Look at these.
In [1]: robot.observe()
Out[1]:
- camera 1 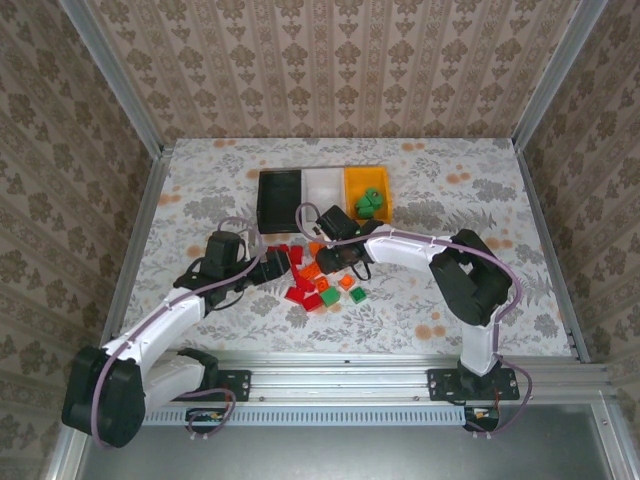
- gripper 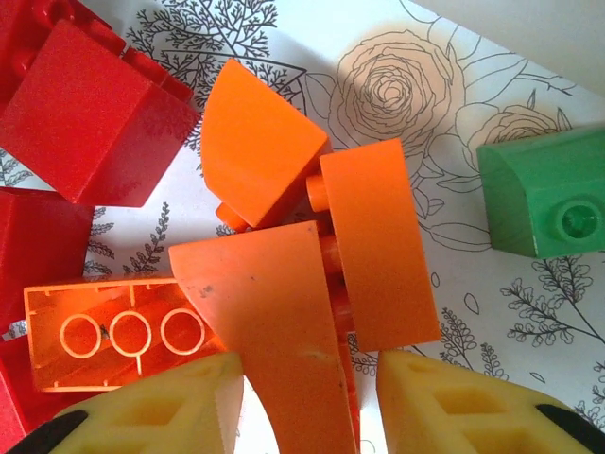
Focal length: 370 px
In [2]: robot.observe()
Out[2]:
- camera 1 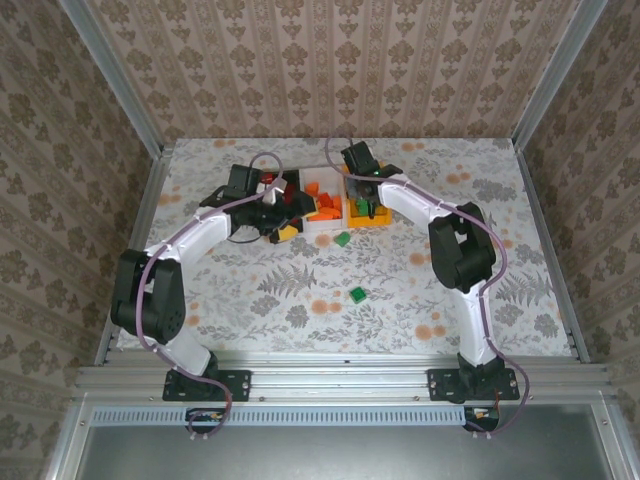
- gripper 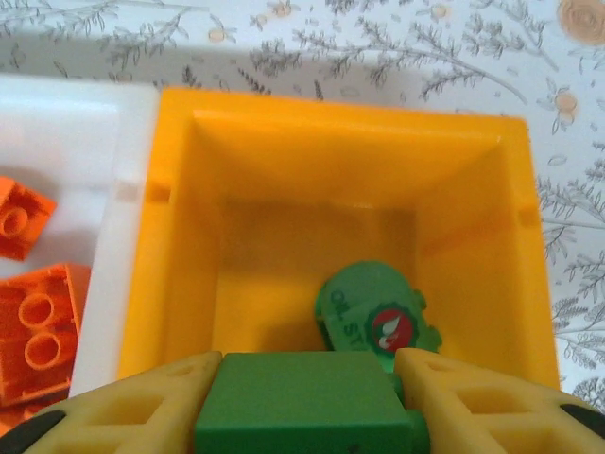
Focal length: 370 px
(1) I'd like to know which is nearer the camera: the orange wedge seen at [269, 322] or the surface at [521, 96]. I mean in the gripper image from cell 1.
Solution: The orange wedge seen at [269, 322]
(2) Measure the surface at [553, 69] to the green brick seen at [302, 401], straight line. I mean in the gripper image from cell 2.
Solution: 9.9in
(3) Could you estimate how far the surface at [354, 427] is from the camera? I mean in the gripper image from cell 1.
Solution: 3.9in
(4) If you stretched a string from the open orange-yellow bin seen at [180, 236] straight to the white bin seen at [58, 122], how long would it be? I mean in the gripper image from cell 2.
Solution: 2.0in
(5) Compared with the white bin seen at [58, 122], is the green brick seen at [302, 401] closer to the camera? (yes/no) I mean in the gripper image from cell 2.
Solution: Yes
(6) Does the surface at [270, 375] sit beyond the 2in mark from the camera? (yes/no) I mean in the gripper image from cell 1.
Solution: Yes
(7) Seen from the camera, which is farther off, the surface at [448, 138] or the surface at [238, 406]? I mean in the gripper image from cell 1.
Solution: The surface at [448, 138]
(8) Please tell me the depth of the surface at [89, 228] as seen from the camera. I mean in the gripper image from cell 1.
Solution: 5.1in
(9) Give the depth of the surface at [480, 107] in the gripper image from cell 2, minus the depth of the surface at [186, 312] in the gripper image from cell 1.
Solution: 4.2in
